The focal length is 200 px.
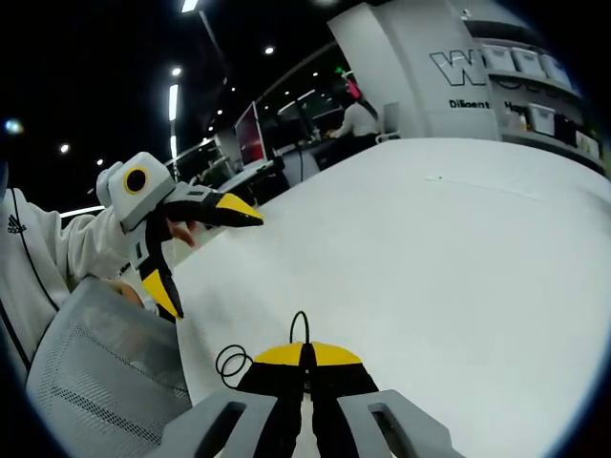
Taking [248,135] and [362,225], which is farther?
[248,135]

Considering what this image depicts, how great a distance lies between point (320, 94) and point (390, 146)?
3139mm

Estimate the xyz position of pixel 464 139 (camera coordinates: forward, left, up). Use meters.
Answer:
(0.603, -0.679, 0.441)

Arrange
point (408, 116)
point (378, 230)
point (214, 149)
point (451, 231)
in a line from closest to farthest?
point (451, 231), point (378, 230), point (408, 116), point (214, 149)

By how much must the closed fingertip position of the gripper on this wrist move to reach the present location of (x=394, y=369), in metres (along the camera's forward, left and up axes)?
(0.002, -0.065, -0.042)

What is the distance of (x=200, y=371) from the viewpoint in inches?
7.10

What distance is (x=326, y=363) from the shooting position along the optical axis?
0.079 m

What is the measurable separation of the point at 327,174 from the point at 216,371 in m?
0.674

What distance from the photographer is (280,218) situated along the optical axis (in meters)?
0.486

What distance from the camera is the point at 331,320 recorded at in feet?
0.643

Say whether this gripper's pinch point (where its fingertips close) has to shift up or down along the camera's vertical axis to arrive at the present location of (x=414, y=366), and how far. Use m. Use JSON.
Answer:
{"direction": "down", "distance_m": 0.039}

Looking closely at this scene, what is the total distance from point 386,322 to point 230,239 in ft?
1.429

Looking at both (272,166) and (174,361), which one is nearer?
(174,361)

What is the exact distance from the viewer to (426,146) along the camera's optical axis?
2.117 feet

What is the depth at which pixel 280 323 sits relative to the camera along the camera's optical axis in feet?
0.705

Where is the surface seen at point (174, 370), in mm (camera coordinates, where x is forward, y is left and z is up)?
(223, 220, -213)

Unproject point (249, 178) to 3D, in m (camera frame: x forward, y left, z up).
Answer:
(0.664, 0.208, 0.216)

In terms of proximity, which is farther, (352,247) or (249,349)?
(352,247)

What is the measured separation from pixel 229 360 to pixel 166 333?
174mm

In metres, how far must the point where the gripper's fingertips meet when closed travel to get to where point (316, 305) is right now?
0.096

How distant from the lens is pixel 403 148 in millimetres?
704

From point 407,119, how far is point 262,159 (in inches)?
75.99

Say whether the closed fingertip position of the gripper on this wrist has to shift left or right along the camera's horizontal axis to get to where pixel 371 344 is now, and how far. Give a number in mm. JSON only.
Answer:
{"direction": "right", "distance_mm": 52}

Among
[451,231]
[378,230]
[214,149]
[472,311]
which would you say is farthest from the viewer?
[214,149]

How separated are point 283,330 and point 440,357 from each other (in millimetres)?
161

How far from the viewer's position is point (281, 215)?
0.504 m

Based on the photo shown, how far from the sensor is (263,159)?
0.665 meters
